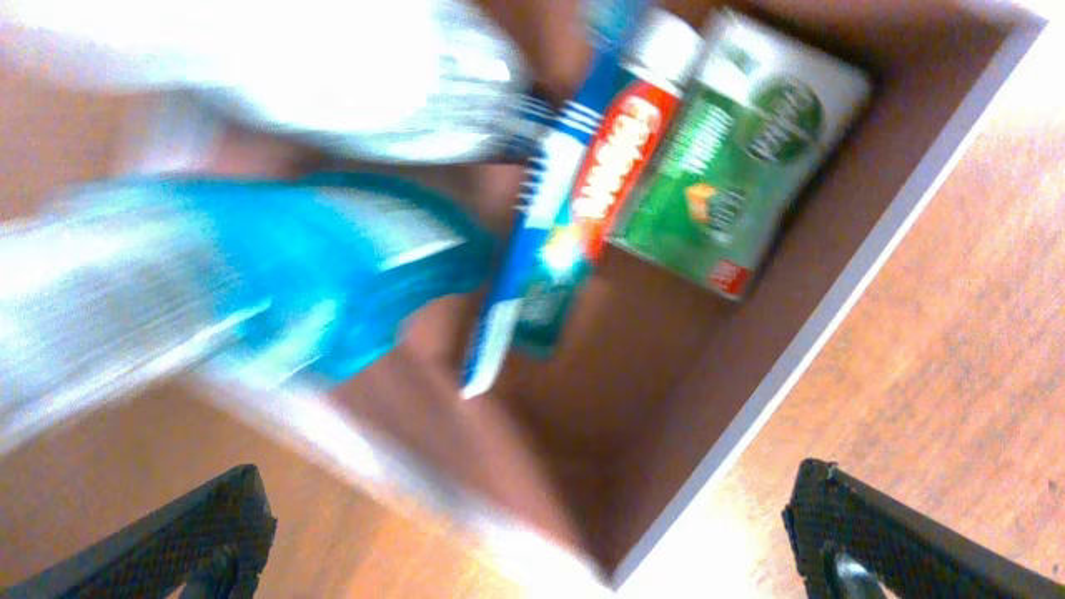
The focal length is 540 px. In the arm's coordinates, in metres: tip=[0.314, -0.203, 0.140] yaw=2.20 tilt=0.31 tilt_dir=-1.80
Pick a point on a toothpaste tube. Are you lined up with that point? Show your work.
Toothpaste tube: at (663, 52)
Spot straight below the gripper: (602, 300)
Gap right in the picture ≈ 0.021 m
Gap up in the picture ≈ 0.099 m
Picture right, in the arm's axes = (cos(yaw), sin(yaw)) = (cos(2.20), sin(2.20)) = (-0.589, 0.808)
Picture up, in the arm's axes = (-sin(yaw), cos(yaw)) = (-0.808, -0.589)
Move = gap right × picture right + gap up × picture up = 0.021 × (-0.589, 0.808) + 0.099 × (-0.808, -0.589) = (-0.092, -0.041) m
Goal = tip + move = (0.314, -0.203) + (-0.092, -0.041) = (0.222, -0.244) m
Length of the move = √((-0.092)² + (-0.041)²) = 0.101 m
Lined up (within 0.02 m)? 0.101 ≥ 0.02, so no
